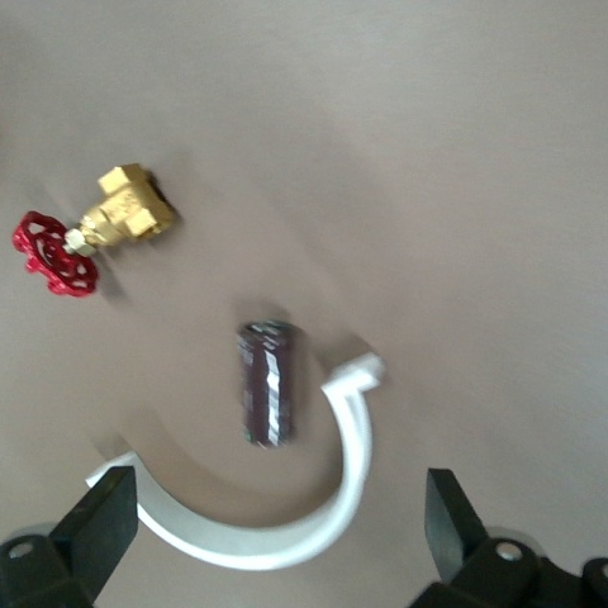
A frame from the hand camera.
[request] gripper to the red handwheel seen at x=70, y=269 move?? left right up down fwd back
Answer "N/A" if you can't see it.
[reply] Left 0.119 m, up 0.075 m, forward 0.104 m
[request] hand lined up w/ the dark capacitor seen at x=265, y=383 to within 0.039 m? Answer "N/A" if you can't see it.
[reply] Yes
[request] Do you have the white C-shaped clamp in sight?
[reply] Yes
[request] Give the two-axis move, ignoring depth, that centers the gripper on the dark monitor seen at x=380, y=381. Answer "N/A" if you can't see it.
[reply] N/A
